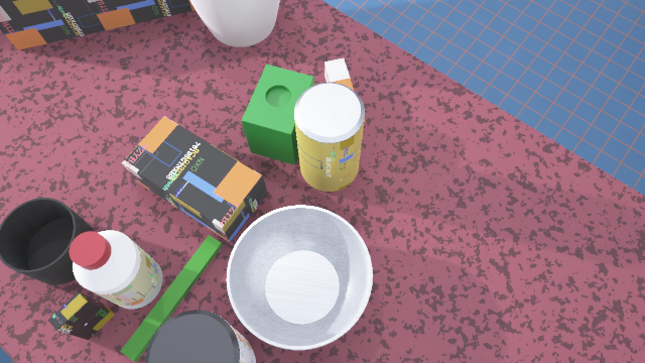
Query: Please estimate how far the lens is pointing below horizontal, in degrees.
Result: 66°
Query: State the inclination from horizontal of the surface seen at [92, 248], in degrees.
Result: 0°
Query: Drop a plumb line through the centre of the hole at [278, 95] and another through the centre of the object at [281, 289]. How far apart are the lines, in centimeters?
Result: 19 centimeters
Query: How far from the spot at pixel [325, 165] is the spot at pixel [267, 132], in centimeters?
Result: 7 centimeters
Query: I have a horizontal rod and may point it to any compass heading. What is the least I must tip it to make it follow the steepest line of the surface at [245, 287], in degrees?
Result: 55°
